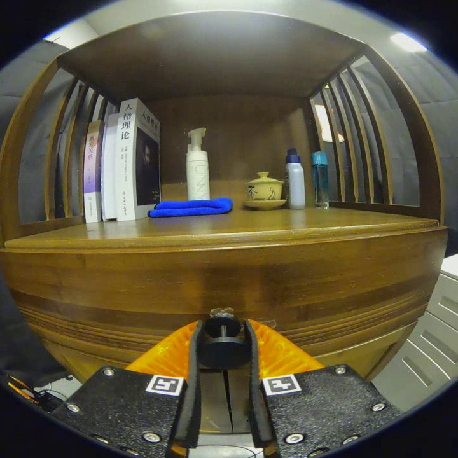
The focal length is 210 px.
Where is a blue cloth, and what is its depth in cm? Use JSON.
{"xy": [219, 205], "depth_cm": 34.2}
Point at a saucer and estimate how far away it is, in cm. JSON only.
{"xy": [256, 204], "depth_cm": 38.4}
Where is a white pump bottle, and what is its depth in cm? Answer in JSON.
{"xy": [196, 154], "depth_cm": 36.7}
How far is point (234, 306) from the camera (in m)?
0.147
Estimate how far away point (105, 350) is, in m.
0.145
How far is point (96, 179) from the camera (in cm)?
32.1
